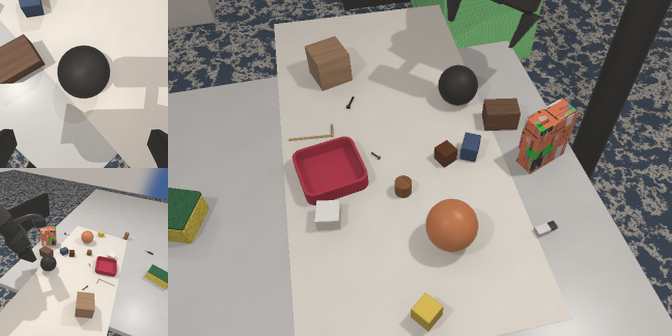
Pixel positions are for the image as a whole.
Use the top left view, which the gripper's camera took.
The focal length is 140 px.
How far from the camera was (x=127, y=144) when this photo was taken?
0.219 m

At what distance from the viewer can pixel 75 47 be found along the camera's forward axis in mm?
160

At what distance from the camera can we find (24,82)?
199mm

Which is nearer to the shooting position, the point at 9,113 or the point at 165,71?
the point at 9,113

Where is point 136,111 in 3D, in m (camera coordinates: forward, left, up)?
(0.220, -0.086, -0.045)

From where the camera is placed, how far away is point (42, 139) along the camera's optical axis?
0.204 metres

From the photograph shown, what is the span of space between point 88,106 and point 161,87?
0.128 meters

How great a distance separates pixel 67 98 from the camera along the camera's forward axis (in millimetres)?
207

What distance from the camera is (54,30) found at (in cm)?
20.3

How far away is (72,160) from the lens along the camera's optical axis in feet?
0.688

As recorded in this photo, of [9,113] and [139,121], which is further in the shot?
[139,121]

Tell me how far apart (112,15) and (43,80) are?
147mm

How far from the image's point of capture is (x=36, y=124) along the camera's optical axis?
0.202m

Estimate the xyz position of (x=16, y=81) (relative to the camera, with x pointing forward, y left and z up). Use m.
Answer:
(0.196, 0.097, 0.004)

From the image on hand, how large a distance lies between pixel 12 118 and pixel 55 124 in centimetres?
6.2

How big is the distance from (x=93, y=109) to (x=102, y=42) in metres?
0.105

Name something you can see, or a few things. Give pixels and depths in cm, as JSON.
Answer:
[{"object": "ball", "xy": [83, 72], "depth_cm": 14.2}, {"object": "block", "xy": [16, 60], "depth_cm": 16.1}]
